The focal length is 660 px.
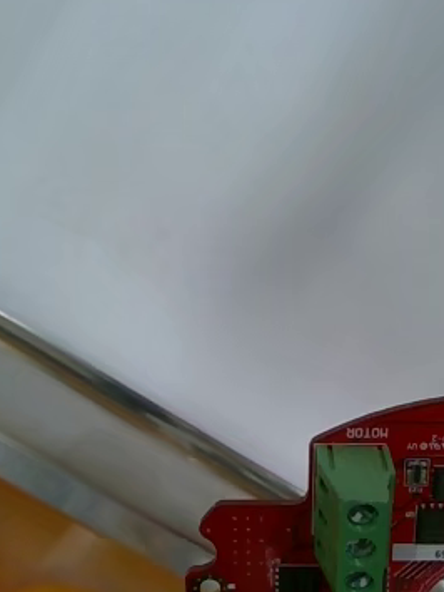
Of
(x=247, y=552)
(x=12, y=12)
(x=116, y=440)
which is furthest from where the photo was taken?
(x=116, y=440)

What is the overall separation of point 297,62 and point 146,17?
3.7cm

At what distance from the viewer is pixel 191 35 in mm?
154

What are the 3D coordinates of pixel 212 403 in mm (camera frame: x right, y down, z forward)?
(-2, 30, 180)

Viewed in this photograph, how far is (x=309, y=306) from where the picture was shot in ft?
0.568

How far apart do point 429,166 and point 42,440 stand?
0.382 ft

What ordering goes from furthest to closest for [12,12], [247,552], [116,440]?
[116,440] > [12,12] > [247,552]

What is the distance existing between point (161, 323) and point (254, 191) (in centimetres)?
4.2

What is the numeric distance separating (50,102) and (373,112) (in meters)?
0.077

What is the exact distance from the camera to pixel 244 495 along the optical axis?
0.596 ft

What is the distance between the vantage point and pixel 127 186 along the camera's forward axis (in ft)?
0.535

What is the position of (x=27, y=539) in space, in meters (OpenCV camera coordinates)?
(-0.057, 0.071, 0.194)

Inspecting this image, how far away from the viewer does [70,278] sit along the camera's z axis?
169 mm

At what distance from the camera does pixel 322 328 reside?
17.5 centimetres

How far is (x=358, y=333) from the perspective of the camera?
6.91 inches

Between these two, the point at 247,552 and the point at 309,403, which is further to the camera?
the point at 309,403

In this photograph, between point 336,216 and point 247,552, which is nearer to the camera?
point 247,552

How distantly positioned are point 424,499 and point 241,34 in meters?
0.110

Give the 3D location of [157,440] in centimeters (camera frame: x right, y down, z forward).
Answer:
(-1.7, 3.9, 17.8)

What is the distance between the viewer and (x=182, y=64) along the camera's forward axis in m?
0.155

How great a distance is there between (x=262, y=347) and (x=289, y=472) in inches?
1.55

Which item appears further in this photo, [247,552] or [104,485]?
[104,485]

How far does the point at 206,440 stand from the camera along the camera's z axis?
0.601ft
